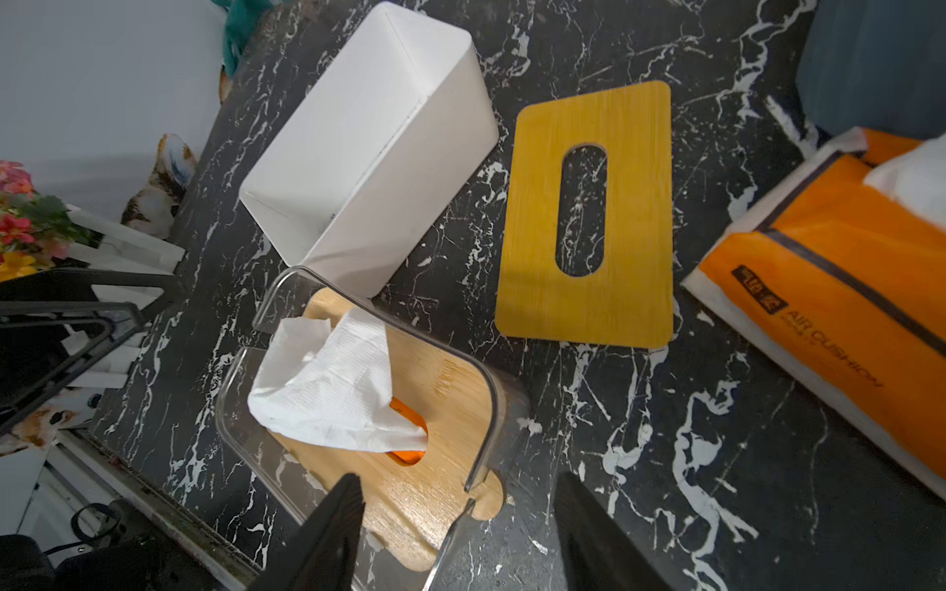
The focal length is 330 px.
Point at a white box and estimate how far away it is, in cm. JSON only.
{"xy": [359, 210], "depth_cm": 25.5}
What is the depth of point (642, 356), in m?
0.230
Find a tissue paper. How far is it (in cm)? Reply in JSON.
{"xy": [320, 395], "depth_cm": 17.0}
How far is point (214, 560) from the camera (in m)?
0.327
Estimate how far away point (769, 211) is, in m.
0.161
